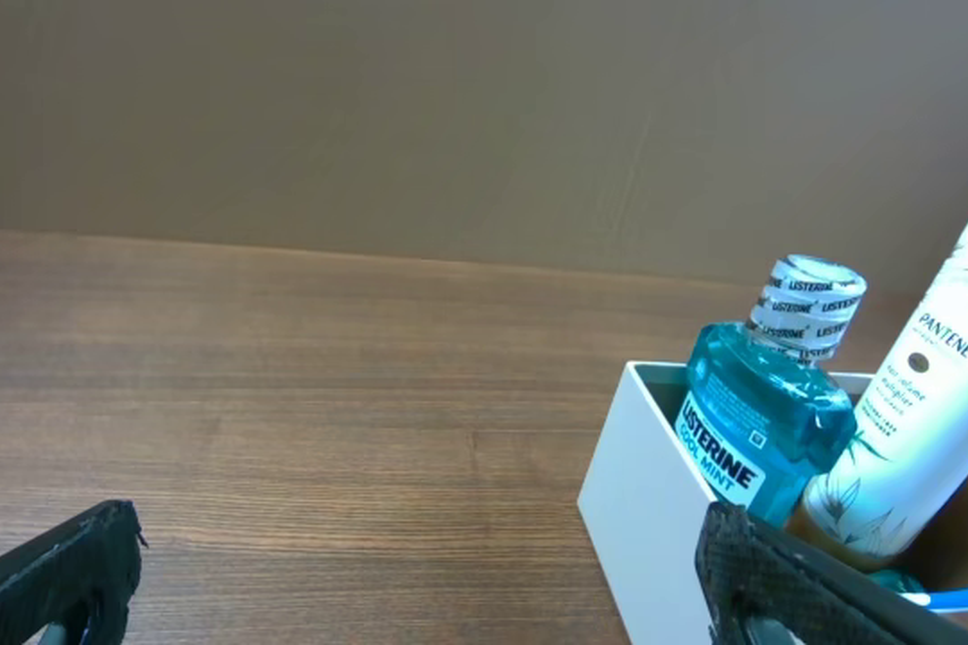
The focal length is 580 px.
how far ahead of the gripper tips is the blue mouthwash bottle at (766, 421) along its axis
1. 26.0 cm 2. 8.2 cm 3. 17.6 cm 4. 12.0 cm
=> 4
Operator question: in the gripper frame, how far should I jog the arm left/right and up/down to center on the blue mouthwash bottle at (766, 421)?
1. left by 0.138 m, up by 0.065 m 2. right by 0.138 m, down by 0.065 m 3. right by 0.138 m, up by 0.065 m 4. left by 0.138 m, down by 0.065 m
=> 2
